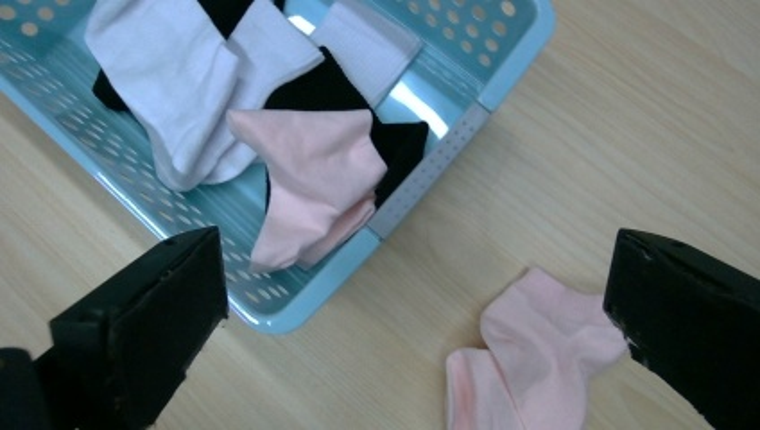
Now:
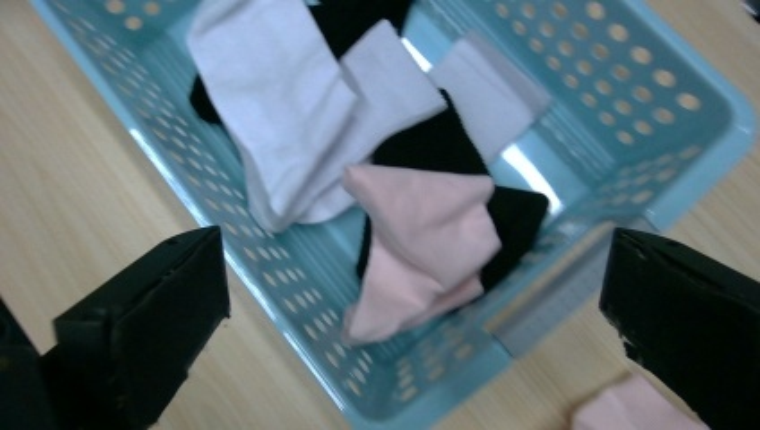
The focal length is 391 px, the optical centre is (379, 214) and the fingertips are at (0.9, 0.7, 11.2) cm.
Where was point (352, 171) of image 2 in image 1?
[233, 114]
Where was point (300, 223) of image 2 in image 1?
[209, 183]
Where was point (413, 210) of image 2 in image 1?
[295, 143]
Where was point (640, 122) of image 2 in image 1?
[488, 41]
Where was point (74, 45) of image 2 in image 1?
out of view
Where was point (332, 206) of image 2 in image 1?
[237, 164]
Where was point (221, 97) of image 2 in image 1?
[122, 84]
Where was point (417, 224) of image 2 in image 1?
[302, 156]
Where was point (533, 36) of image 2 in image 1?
out of view
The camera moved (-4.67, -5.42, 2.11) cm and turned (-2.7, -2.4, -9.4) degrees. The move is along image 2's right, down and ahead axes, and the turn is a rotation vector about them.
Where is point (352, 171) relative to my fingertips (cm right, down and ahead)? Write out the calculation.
In image 1: (233, 114)
Lens distortion: small
Corrected for the turn = (233, 114) rotated by (2.7, 2.4, 9.4) degrees = (269, 74)
Disparity in y = 74 - 171 = -97 px
Pixels from centre = 74 - 214 = -140 px
Depth = (focal length * move down - pixels from centre * move ahead) / disparity = (391 * (-5.42) - (-140) * 2.11) / (-97) = (-2119.22 - (-295.4)) / (-97) = -1823.82 / (-97) = 18.8 cm
Right of the camera = (x - centre x) * depth / focal length = (352 - 379) * 18.8 / 391 = -1.3 cm
Down from the camera = (y - centre y) * depth / focal length = (171 - 214) * 18.8 / 391 = -2.1 cm
From the fingertips = (right, down, depth) - fingertips = (-1.3, -2.1, 18.8) - (0.9, 0.7, 11.2) = (-2.2, -2.8, 7.6) cm
Is that point where the fingertips would close? no
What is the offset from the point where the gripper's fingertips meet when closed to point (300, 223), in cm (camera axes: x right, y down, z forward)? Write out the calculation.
In image 1: (209, 183)
Lens distortion: small
Corrected for the turn = (209, 183) rotated by (2.7, 2.4, 9.4) degrees = (236, 139)
Disparity in y = 139 - 223 = -84 px
Pixels from centre = 139 - 214 = -75 px
Depth = (focal length * move down - pixels from centre * move ahead) / disparity = (391 * (-5.42) - (-75) * 2.11) / (-84) = (-2119.22 - (-158.25)) / (-84) = -1960.97 / (-84) = 23.3 cm
Right of the camera = (x - centre x) * depth / focal length = (300 - 379) * 23.3 / 391 = -4.7 cm
Down from the camera = (y - centre y) * depth / focal length = (223 - 214) * 23.3 / 391 = 0.5 cm
From the fingertips = (right, down, depth) - fingertips = (-4.7, 0.5, 23.3) - (0.9, 0.7, 11.2) = (-5.6, -0.2, 12.1) cm
Is that point where the fingertips would close? no
